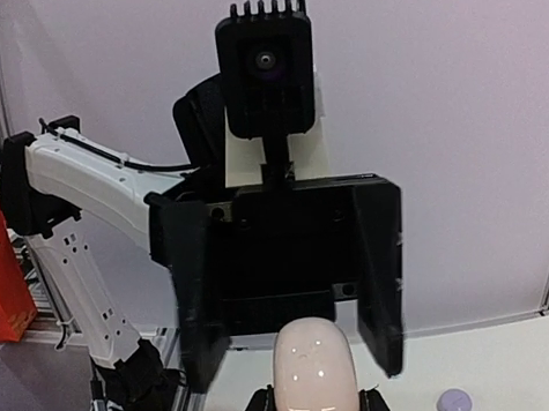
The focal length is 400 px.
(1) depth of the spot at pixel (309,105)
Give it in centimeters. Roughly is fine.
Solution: 15 cm
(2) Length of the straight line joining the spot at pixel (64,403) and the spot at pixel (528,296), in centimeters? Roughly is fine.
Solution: 92 cm
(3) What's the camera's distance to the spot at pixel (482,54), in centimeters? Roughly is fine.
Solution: 52 cm
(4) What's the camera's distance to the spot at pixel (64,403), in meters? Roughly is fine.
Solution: 0.57 m
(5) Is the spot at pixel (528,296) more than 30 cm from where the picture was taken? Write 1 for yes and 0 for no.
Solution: 1
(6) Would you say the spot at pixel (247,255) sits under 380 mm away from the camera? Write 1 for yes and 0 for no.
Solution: 1
